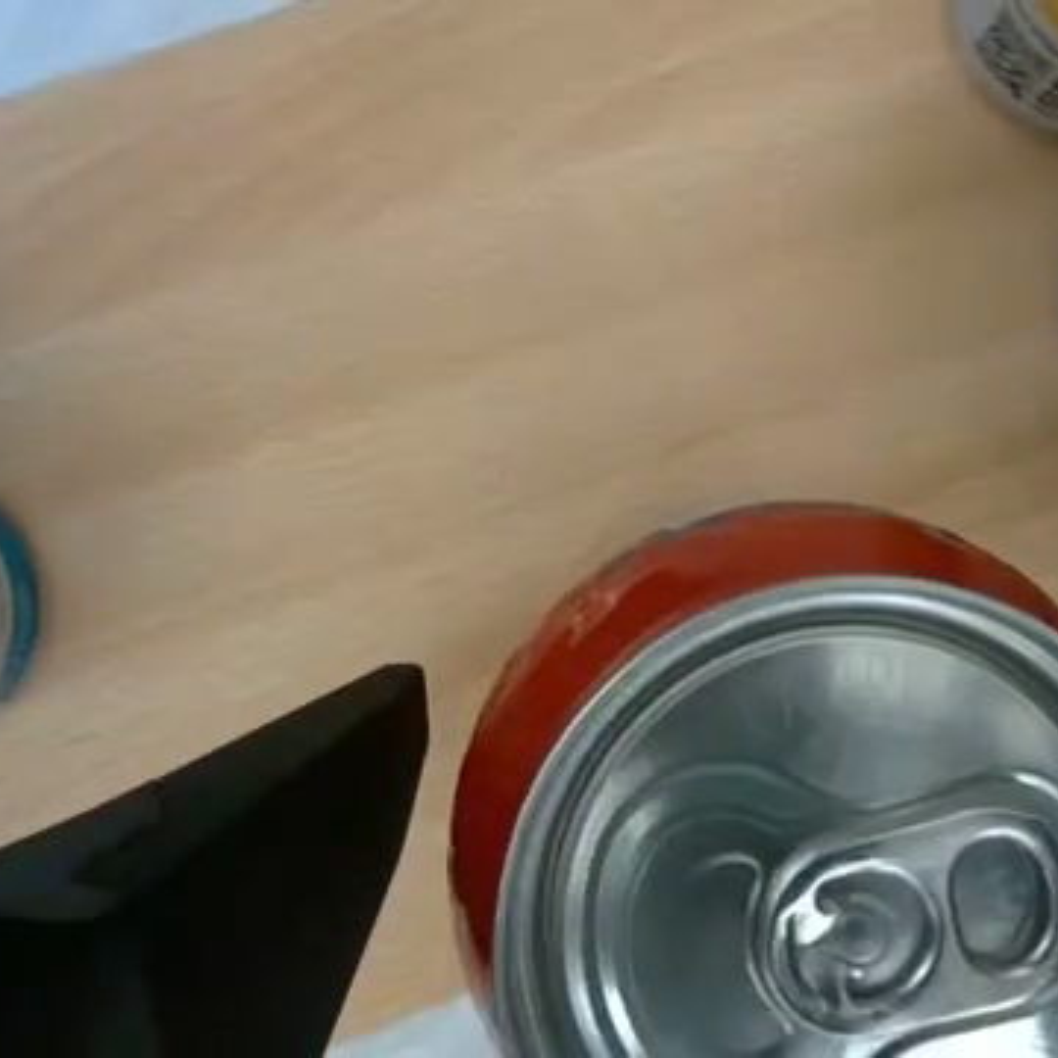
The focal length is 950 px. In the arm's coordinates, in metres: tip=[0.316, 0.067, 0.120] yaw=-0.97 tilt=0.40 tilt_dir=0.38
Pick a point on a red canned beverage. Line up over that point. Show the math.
Red canned beverage: at (806, 794)
Going straight down, the gripper lands at: (754, 703)
Gap right in the picture ≈ -0.003 m
Gap up in the picture ≈ -0.002 m
Picture right, in the arm's axes = (cos(yaw), sin(yaw)) = (cos(-0.97), sin(-0.97)) = (0.565, -0.825)
Picture up, in the arm's axes = (-sin(yaw), cos(yaw)) = (0.825, 0.565)
Move = gap right × picture right + gap up × picture up = -0.003 × (0.565, -0.825) + (-0.002) × (0.825, 0.565) = (-0.003, 0.001) m
Target = tip + move = (0.316, 0.067) + (-0.003, 0.001) = (0.313, 0.068) m
Length of the move = √((-0.003)² + 0.001²) = 0.003 m
Lined up already (within 0.02 m)? 0.003 < 0.02, so yes
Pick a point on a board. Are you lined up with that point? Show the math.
Board: at (456, 327)
Going straight down, the gripper lands at: (754, 703)
Gap right in the picture ≈ -0.044 m
Gap up in the picture ≈ 0.064 m
Picture right, in the arm's axes = (cos(yaw), sin(yaw)) = (cos(-0.97), sin(-0.97)) = (0.565, -0.825)
Picture up, in the arm's axes = (-sin(yaw), cos(yaw)) = (0.825, 0.565)
Move = gap right × picture right + gap up × picture up = -0.044 × (0.565, -0.825) + 0.064 × (0.825, 0.565) = (0.028, 0.072) m
Target = tip + move = (0.316, 0.067) + (0.028, 0.072) = (0.344, 0.139) m
Length of the move = √(0.028² + 0.072²) = 0.077 m
Lined up (within 0.02 m)? 0.077 ≥ 0.02, so no
